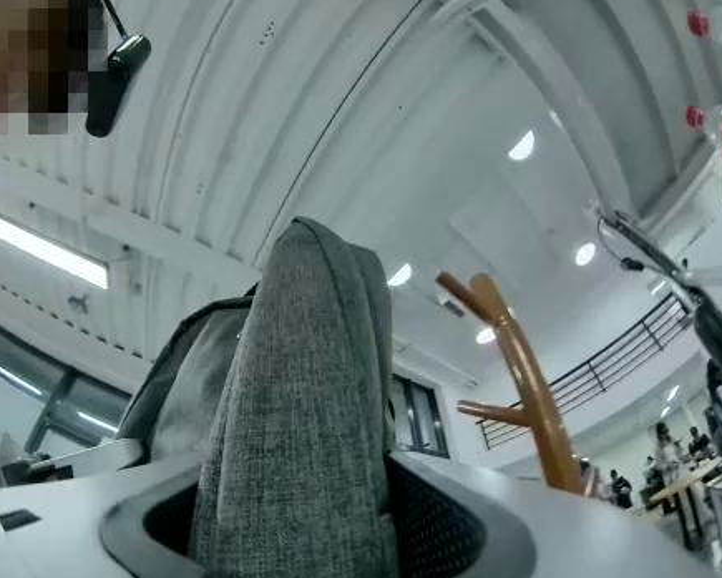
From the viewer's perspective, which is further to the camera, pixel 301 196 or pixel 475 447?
pixel 475 447

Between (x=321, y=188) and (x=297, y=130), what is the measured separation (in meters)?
0.390

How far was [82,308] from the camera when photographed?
1.281 meters

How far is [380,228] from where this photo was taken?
182.0 cm

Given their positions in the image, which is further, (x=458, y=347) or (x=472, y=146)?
(x=458, y=347)

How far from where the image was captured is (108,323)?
1.955 m

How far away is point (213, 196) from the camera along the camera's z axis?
1485mm

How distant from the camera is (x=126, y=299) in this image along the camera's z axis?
6.004ft

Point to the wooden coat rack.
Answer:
(525, 381)

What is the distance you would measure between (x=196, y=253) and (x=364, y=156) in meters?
1.357

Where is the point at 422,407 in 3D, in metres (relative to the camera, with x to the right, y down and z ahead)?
(1.652, 2.989, 6.029)

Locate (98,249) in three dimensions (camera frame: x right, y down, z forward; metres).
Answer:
(-2.244, -0.423, 1.481)

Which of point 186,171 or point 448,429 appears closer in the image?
point 186,171

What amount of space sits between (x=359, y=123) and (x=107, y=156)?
1.724 metres

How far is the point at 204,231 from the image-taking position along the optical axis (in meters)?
1.614

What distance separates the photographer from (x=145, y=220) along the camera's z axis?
4.715 ft

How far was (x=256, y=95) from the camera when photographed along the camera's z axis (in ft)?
3.911

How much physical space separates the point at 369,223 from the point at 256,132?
3.104 feet
